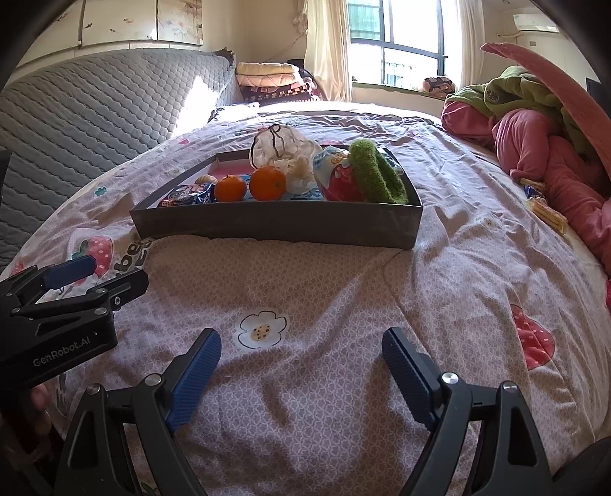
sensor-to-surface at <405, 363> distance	8.5 centimeters
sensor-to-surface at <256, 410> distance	9.7 centimeters
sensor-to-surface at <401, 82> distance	238.4 centimeters
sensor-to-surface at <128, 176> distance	42.3 centimeters
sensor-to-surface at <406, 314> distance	13.3 centimeters
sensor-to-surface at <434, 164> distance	36.4 centimeters
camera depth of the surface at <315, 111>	78.7 centimeters
